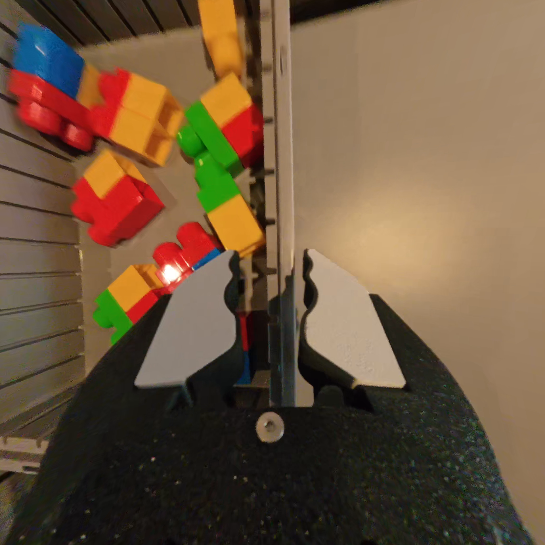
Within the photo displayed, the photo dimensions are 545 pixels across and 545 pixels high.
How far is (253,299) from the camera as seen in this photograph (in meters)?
0.242

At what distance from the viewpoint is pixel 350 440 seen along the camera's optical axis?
4.7cm

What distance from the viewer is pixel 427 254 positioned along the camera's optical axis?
0.221 metres

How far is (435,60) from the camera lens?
0.700 ft

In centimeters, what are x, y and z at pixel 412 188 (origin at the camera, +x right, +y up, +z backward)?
(13.5, 8.1, -22.1)

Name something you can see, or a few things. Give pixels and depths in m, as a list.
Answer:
- beige table (413, 206): 0.221 m
- grey slatted bin (35, 265): 0.225 m

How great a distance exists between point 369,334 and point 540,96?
0.300m

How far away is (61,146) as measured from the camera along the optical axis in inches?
9.80

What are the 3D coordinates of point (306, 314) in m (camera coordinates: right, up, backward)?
(0.012, -0.015, -0.083)

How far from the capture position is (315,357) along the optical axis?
6.9 cm

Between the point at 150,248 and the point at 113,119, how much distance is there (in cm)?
12.6

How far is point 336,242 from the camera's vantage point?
0.233 m

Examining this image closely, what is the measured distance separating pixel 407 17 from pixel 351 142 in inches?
4.79

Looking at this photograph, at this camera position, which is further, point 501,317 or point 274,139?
point 501,317

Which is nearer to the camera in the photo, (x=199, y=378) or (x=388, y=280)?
(x=199, y=378)

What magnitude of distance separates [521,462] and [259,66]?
45.9 cm

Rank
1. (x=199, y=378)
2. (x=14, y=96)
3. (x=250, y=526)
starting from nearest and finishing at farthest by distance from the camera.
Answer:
(x=250, y=526) → (x=199, y=378) → (x=14, y=96)

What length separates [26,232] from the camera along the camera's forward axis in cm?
21.9
